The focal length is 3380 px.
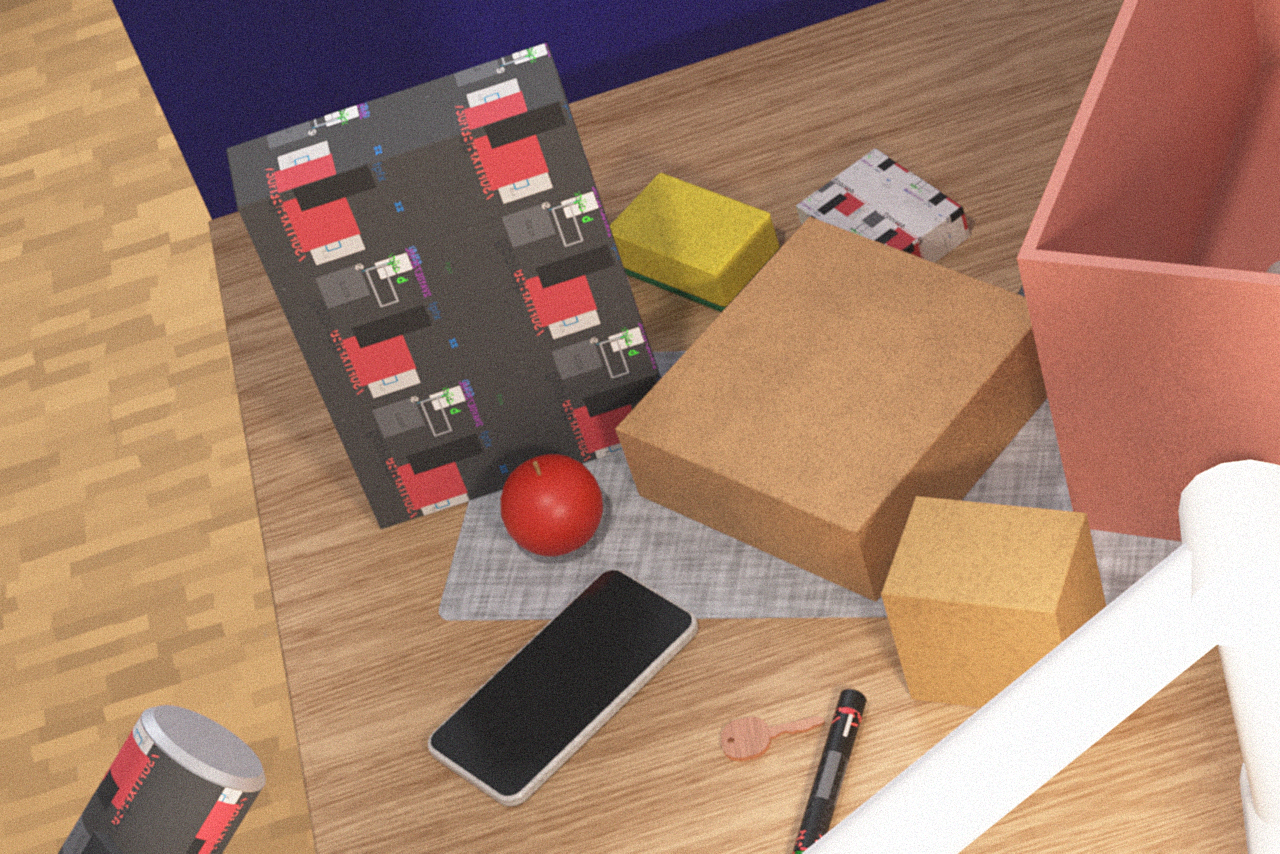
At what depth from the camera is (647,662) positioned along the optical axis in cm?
193.7

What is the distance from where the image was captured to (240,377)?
2.20 m

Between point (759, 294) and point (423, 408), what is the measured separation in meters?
0.21

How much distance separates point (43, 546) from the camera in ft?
9.86

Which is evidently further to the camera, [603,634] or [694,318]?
[694,318]

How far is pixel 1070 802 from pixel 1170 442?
206 millimetres

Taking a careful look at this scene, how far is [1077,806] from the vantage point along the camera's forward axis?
1.81m

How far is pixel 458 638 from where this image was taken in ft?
6.55

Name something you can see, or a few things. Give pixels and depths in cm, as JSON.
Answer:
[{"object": "box", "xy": [889, 208], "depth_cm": 211.8}]

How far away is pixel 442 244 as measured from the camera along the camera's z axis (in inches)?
75.73

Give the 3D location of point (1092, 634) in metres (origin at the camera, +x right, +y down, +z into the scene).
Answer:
(0.188, 0.086, 1.403)

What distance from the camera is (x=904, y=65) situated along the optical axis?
2248 mm

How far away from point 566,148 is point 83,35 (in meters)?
1.72

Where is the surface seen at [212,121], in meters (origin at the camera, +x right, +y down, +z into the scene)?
(-0.298, -0.213, 2.353)

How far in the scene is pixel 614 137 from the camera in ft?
7.44

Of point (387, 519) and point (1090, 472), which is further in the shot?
point (387, 519)

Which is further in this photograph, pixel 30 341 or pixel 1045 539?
pixel 30 341

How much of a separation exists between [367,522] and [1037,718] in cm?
76.0
